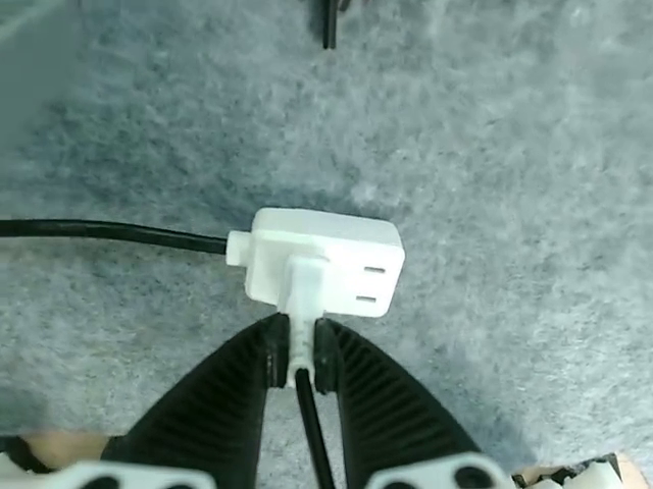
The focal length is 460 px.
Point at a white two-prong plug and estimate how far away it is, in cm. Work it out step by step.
Position in the image: (313, 262)
Opposite edges: (270, 303), (399, 238)
Span in pixels = √((399 - 270)² + (303 - 238)²) = 144 px
Actual span ≈ 4.4 cm
Depth = focal length · actual span / span in pixels = 460 · 4.4 / 144 = 14.1 cm
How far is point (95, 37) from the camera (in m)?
0.127
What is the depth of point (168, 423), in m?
0.085
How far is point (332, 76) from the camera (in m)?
0.136
